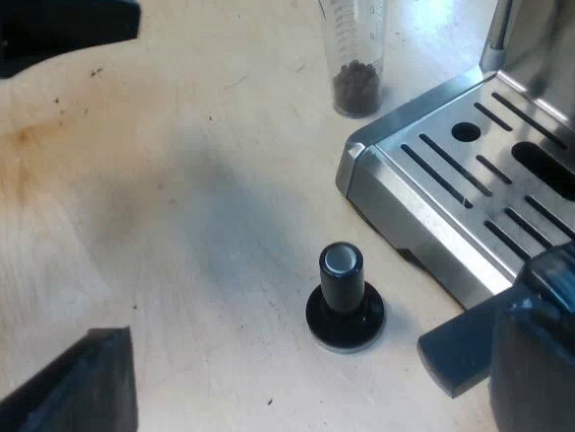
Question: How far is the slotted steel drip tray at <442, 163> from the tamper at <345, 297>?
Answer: Around 4.4 in

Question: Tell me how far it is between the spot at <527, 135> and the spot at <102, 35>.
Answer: Around 10.4 in

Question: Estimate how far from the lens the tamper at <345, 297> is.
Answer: Around 13.6 in

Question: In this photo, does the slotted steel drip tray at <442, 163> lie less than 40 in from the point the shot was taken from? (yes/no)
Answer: Yes

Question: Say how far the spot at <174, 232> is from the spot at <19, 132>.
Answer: Around 7.6 in

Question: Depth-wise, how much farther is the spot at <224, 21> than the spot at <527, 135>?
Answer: Around 8.3 in

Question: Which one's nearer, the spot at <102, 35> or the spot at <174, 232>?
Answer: The spot at <102, 35>

